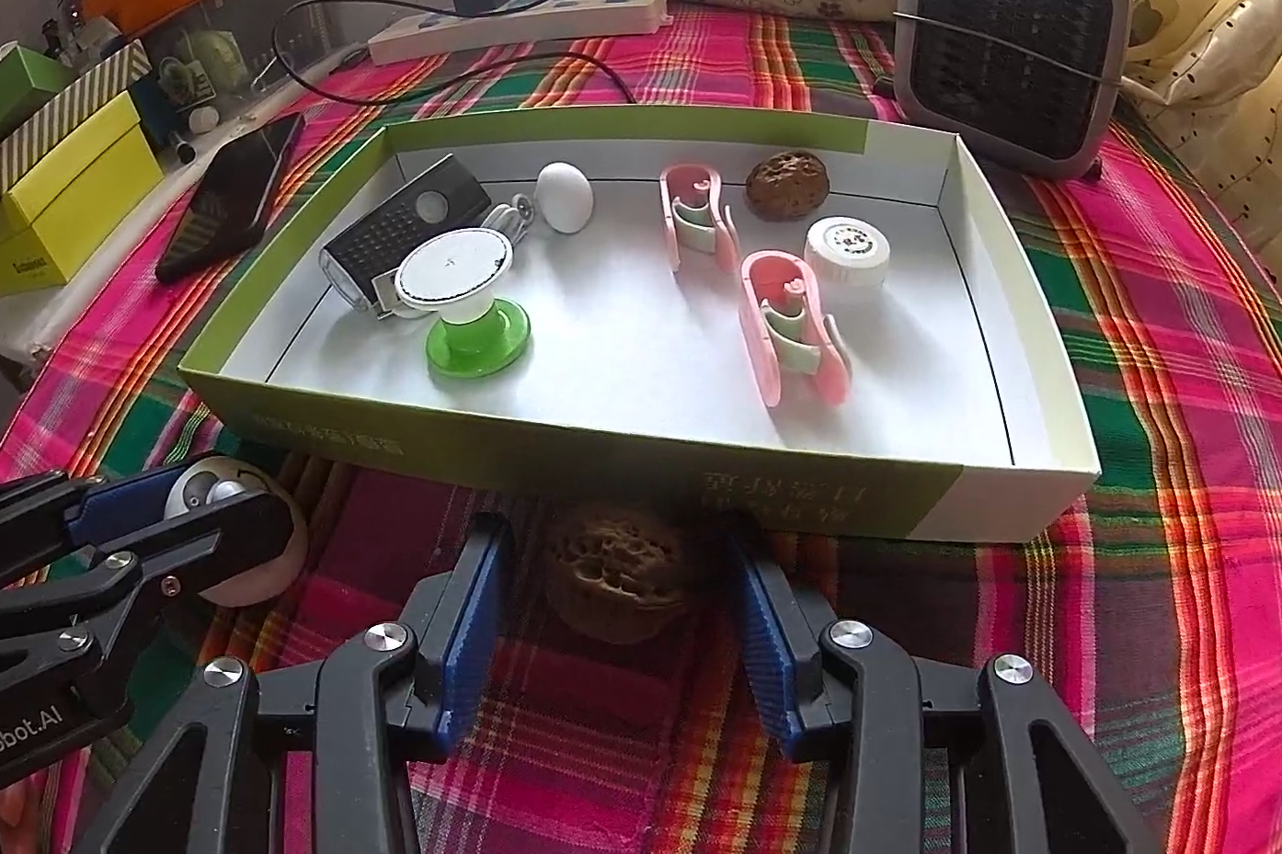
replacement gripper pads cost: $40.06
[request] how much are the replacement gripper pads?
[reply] $40.06
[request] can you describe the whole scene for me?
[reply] a shallow green and white box sits on a bright plaid cloth, holding two pink clips, a white egg-shaped object, a brown wrinkled walnut-like thing and a few other bits. black gripper jaws with blue pads are in front of it, with another brown wrinkled object between them. around the edges there's a dark phone, a yellow box and a power strip.
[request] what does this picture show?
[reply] robot grippers reaching over a colourful plaid cloth, next to a shallow box holding a handful of small items.
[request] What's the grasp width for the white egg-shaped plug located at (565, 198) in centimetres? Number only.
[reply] 2.1
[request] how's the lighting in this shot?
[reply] bright, with some soft shadows
